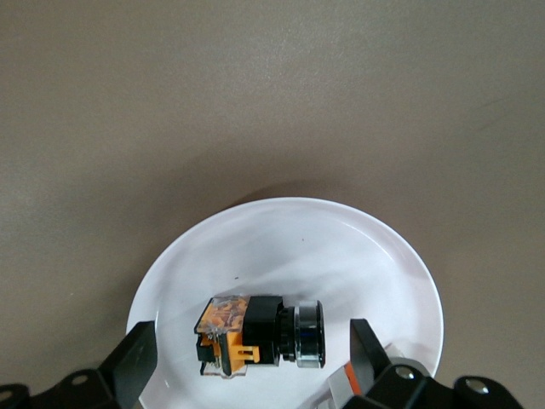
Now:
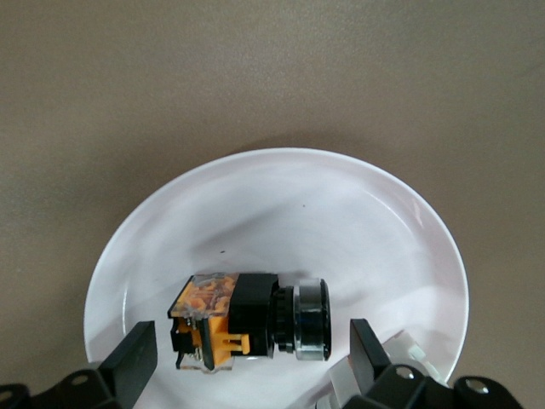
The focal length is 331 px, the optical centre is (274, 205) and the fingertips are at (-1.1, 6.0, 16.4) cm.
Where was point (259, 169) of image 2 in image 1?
[266, 211]
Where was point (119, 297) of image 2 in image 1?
[152, 316]
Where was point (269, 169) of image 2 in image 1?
[274, 211]
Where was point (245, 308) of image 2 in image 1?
[255, 325]
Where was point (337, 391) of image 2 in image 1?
[335, 396]
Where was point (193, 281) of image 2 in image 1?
[213, 303]
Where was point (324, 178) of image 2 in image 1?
[319, 218]
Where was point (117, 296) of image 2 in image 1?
[151, 315]
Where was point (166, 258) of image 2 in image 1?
[190, 284]
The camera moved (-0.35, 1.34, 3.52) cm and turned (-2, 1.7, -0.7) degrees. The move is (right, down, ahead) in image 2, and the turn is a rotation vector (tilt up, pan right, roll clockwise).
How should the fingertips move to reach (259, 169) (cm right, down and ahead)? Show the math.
Same point in image 1: (266, 211)
Lens distortion: small
Corrected for the turn = (266, 211) rotated by (2, -1.7, 0.7) degrees = (256, 199)
Parallax in y = 199 − 169 = 30 px
Pixels from centre = 199 − 205 = -6 px
Depth = (focal length × move down − pixels from centre × move ahead) ÷ parallax = (331 × 1.34 − (-6) × 3.52) ÷ 30 = (443.54 − (-21.12)) ÷ 30 = 464.66 ÷ 30 = 15.5 cm
Right of the camera = (x − centre x) × depth ÷ focal length = (259 − 274) × 15.5 ÷ 331 = -0.7 cm
Down from the camera = (y − centre y) × depth ÷ focal length = (169 − 205) × 15.5 ÷ 331 = -1.7 cm
From the fingertips = (right, down, depth) − fingertips = (-0.7, -1.7, 15.5) − (-1.1, 6.0, 16.4) = (0.4, -7.7, -0.9) cm
Is that point where the fingertips would close? no
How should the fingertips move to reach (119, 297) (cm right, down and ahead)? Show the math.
Same point in image 1: (152, 316)
Lens distortion: small
Corrected for the turn = (152, 316) rotated by (2, -1.7, 0.7) degrees = (141, 303)
Parallax in x = 141 − 119 = 22 px
Pixels from centre = 141 − 274 = -133 px
Depth = (focal length × move right − pixels from centre × move ahead) ÷ parallax = (331 × (-0.35) − (-133) × 3.52) ÷ 22 = (-115.85 − (-468.16)) ÷ 22 = 352.31 ÷ 22 = 16.0 cm
Right of the camera = (x − centre x) × depth ÷ focal length = (119 − 274) × 16.0 ÷ 331 = -7.5 cm
Down from the camera = (y − centre y) × depth ÷ focal length = (297 − 205) × 16.0 ÷ 331 = 4.4 cm
From the fingertips = (right, down, depth) − fingertips = (-7.5, 4.4, 16.0) − (-1.1, 6.0, 16.4) = (-6.4, -1.6, -0.4) cm
Is that point where the fingertips would close? no
